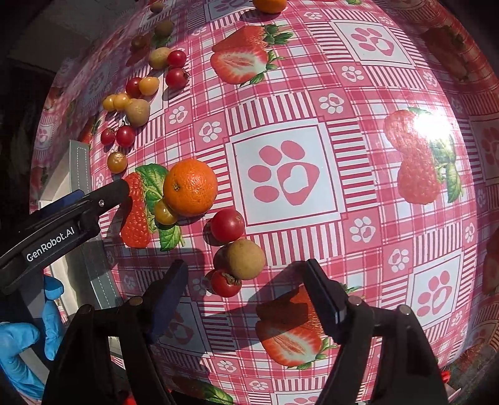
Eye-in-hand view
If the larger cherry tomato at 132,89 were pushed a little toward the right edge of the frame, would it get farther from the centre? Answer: no
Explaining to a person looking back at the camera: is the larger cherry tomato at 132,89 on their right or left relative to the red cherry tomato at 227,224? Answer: right
